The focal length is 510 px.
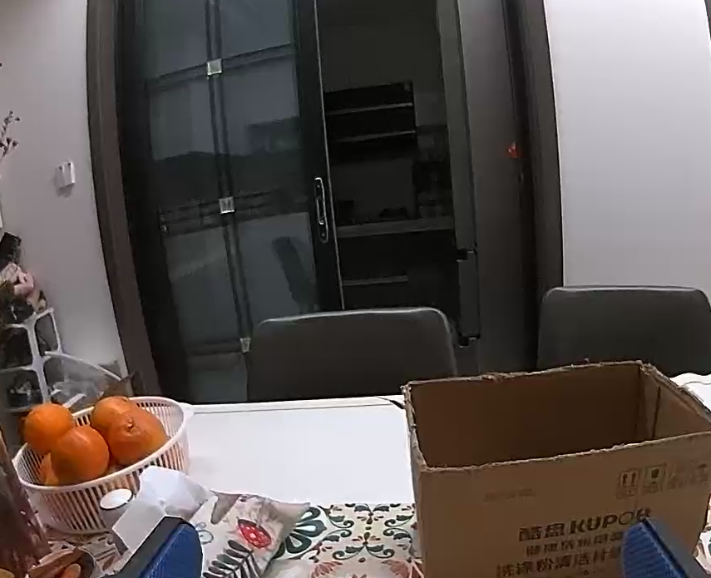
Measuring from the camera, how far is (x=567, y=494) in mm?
301

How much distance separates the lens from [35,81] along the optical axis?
161.9 centimetres

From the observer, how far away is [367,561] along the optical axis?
421mm

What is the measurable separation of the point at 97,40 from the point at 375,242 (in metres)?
2.323

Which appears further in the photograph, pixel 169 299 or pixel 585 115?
pixel 169 299

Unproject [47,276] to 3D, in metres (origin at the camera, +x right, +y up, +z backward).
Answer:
(-1.218, 0.098, -1.767)

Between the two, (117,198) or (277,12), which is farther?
(117,198)

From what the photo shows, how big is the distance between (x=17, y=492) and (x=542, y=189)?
4.912 ft

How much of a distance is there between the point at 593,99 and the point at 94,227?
1.731m

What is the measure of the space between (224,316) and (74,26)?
1315 millimetres

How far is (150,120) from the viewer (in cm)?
171.1

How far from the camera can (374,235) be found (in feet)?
11.515

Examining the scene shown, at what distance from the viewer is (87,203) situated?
5.543ft

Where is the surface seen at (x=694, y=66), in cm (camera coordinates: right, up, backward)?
(106.8, 79.4, -130.5)

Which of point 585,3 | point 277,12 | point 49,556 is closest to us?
point 49,556

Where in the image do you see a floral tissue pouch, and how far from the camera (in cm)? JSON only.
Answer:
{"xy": [227, 560], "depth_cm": 37.5}

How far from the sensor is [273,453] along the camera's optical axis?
655 millimetres

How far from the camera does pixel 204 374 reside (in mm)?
1897

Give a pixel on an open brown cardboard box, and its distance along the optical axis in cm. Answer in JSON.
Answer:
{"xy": [564, 485], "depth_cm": 29.9}
